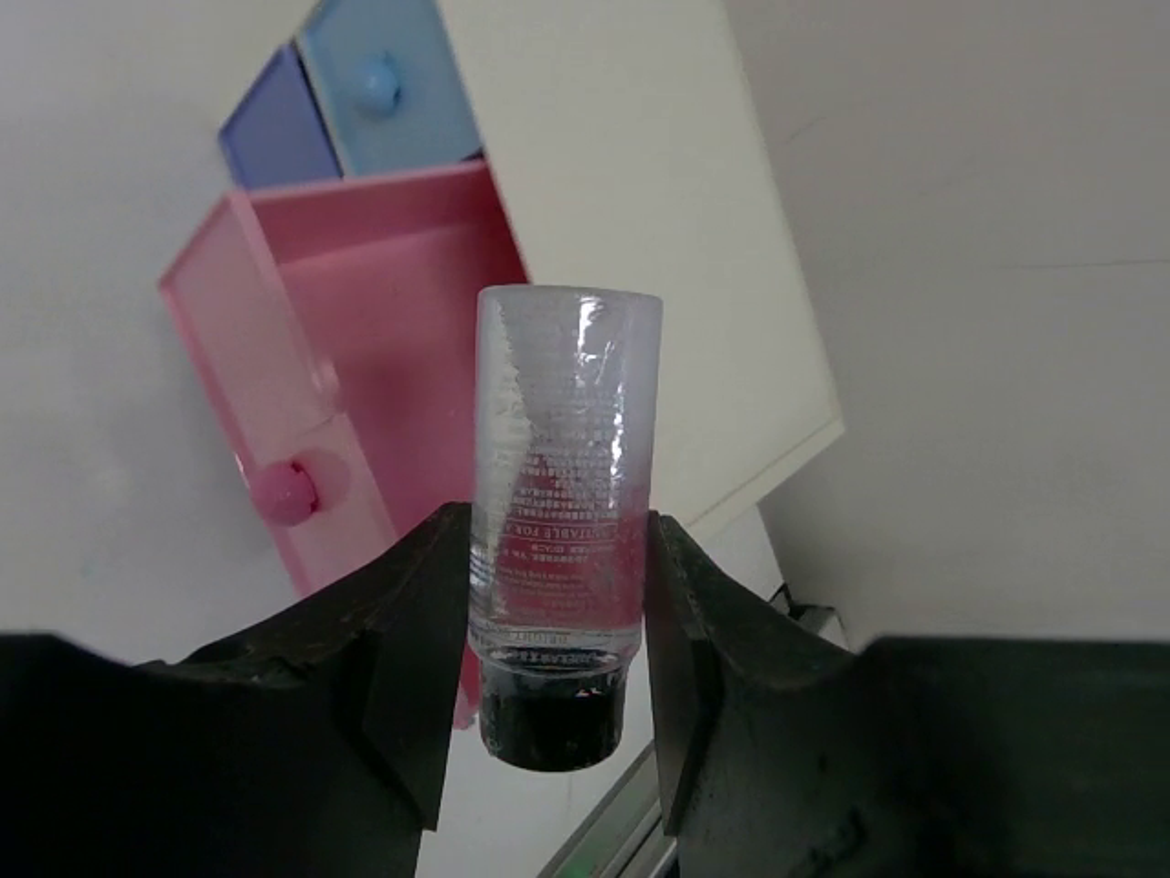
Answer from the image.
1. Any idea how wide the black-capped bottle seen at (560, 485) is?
Width-wise, the black-capped bottle seen at (560, 485) comes in at 3.2 centimeters.
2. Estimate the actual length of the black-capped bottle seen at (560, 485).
The actual length of the black-capped bottle seen at (560, 485) is close to 8.2 centimeters.
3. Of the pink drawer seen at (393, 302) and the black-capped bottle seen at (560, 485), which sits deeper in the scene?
For the pink drawer seen at (393, 302) versus the black-capped bottle seen at (560, 485), the deeper object is the pink drawer.
